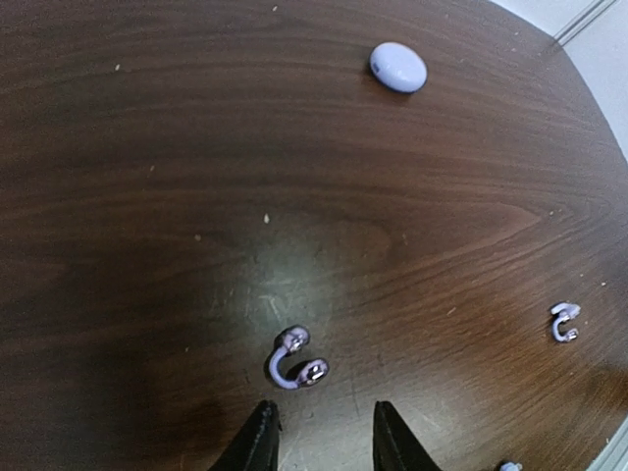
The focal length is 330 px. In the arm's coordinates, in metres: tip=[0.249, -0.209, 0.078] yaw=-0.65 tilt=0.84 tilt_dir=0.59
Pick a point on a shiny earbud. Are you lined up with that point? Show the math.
Shiny earbud: at (292, 339)
Where the gripper would land, going straight down: (280, 395)
Error right in the picture ≈ 0.003 m
Error up in the picture ≈ 0.029 m
Picture right, in the arm's axes = (cos(yaw), sin(yaw)) = (cos(-0.65), sin(-0.65)) = (0.796, -0.605)
Picture up, in the arm's axes = (-sin(yaw), cos(yaw)) = (0.605, 0.796)
Move = error right · picture right + error up · picture up = 0.003 · (0.796, -0.605) + 0.029 · (0.605, 0.796) = (0.020, 0.021) m
New position = tip + move = (0.249, -0.209) + (0.020, 0.021) = (0.269, -0.188) m
Length of the move = √(0.020² + 0.021²) = 0.029 m
Lined up (within 0.02 m)? 0.029 ≥ 0.02, so no
